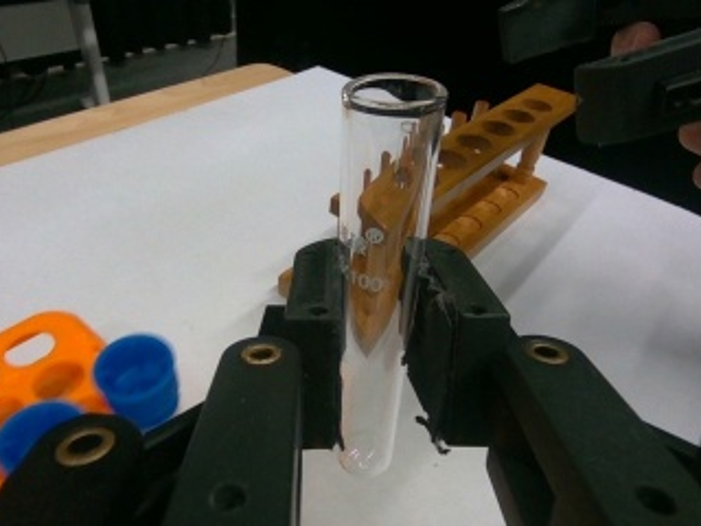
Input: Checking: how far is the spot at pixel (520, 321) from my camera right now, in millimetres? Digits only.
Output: 295
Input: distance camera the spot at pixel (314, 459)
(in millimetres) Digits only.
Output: 212
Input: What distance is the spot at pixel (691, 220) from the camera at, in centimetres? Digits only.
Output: 41.1
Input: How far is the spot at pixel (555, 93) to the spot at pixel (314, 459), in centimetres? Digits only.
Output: 31.4
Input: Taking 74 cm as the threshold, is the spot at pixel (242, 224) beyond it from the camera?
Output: no
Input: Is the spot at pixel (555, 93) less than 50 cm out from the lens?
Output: yes
